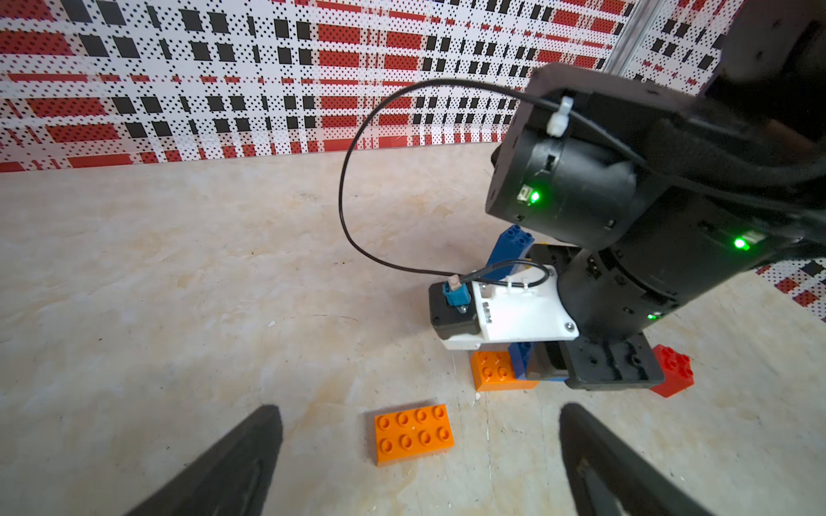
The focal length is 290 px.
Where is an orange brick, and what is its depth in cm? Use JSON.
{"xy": [414, 434], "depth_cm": 23.8}
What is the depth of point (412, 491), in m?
0.230
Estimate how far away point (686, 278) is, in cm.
13.8
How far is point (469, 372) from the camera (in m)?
0.304
